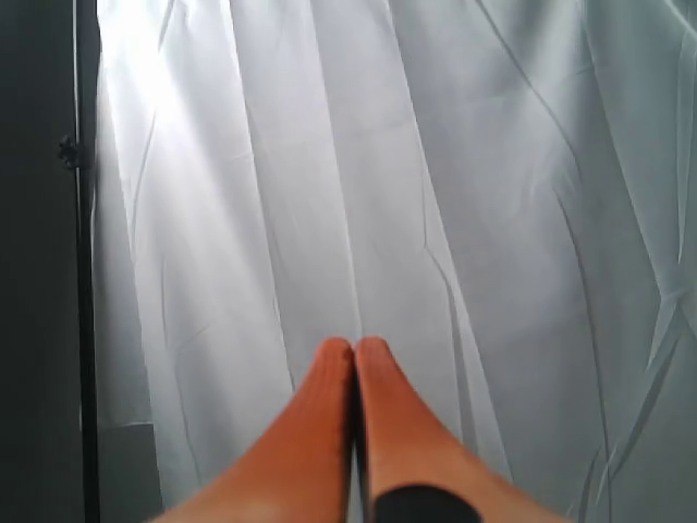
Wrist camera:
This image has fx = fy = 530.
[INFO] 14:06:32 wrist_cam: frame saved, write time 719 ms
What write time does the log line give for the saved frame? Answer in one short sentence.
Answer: The write time was 719 ms.
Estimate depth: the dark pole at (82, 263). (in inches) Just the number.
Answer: 29.4
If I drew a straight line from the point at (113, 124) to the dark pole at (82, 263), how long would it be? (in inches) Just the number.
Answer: 7.9
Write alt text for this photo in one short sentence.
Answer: Gripper fingers point up towards a large creased sheet of fabric hanging beside an upright pole.
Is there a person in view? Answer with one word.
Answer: No
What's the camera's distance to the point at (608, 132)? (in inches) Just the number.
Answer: 28.7
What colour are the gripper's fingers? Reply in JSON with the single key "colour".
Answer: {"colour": "orange"}
